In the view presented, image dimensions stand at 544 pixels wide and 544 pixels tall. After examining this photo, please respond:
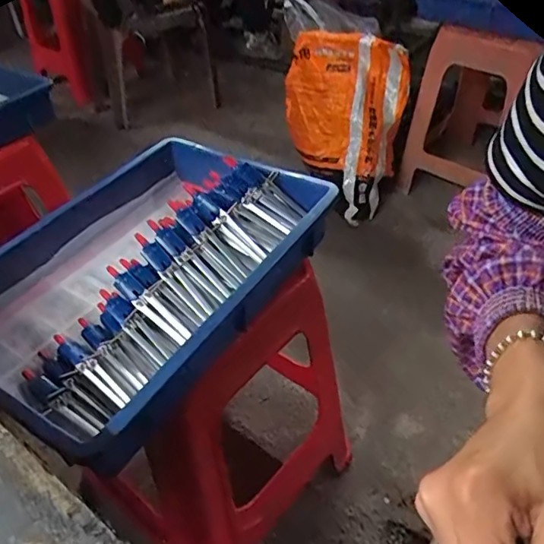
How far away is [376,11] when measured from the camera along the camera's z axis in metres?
2.203

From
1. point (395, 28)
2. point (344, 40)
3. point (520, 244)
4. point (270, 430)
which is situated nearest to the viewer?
point (520, 244)

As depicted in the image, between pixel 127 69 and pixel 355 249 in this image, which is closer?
pixel 355 249

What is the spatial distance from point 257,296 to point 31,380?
24.2 cm

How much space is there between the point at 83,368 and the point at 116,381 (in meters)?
0.036

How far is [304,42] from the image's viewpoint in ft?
4.569

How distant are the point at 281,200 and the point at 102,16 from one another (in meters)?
2.215

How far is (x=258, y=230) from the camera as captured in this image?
2.239ft

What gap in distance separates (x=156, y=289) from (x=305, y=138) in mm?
988

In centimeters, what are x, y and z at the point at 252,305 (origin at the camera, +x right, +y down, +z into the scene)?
(-2.1, 3.5, 56.7)

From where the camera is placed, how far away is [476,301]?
0.368m

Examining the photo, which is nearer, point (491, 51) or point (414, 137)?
point (491, 51)

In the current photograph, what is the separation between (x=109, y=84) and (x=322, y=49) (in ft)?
4.481

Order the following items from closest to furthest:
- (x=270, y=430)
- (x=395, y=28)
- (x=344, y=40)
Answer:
(x=270, y=430) < (x=344, y=40) < (x=395, y=28)

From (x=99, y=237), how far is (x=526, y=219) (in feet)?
1.681

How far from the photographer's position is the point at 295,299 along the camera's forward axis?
0.658 metres

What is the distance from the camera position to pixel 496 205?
38.1cm

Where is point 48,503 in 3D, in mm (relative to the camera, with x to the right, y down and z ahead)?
(-125, 129, 296)

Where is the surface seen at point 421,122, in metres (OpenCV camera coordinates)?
(0.394, -0.394, 1.396)

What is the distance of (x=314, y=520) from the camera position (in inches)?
34.70

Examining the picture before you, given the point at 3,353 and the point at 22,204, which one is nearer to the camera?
the point at 3,353

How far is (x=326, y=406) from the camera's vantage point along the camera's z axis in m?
0.816

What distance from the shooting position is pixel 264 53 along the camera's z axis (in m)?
2.314
